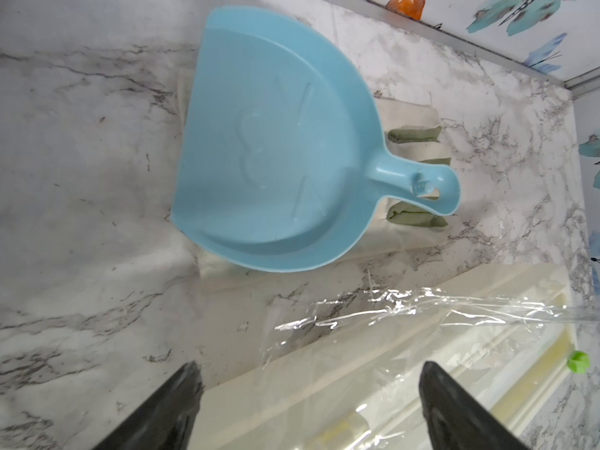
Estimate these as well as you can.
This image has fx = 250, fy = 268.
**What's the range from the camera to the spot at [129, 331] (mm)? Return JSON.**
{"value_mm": 139}

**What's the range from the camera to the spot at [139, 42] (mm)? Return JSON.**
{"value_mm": 150}

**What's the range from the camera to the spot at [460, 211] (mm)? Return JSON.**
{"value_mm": 290}

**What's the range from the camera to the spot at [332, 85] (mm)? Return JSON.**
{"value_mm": 176}

